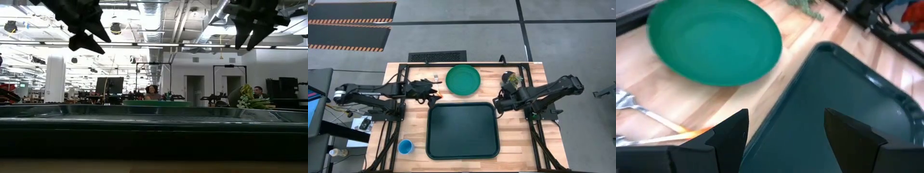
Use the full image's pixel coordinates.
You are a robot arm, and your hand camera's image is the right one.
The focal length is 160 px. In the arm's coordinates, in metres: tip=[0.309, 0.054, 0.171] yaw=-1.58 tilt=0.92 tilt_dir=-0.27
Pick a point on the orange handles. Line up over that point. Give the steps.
Orange handles: pixel (688, 131)
Spot straight below the gripper: (742, 152)
Error right in the image ≈ -0.092 m
Error up in the image ≈ 0.026 m
Image right, in the arm's axes = (cos(yaw), sin(yaw)) = (cos(-1.58), sin(-1.58)) = (-0.009, -1.000)
Image up, in the arm's axes = (-sin(yaw), cos(yaw)) = (1.000, -0.009)
Move = error right × image right + error up × image up = -0.092 × (-0.009, -1.000) + 0.026 × (1.000, -0.009) = (0.027, 0.092) m
Goal = tip + move = (0.309, 0.054) + (0.027, 0.092) = (0.336, 0.146) m
Distance to move = √(0.027² + 0.092²) = 0.096 m
Lined up before moving (within 0.02 m)? 0.096 ≥ 0.02, so no
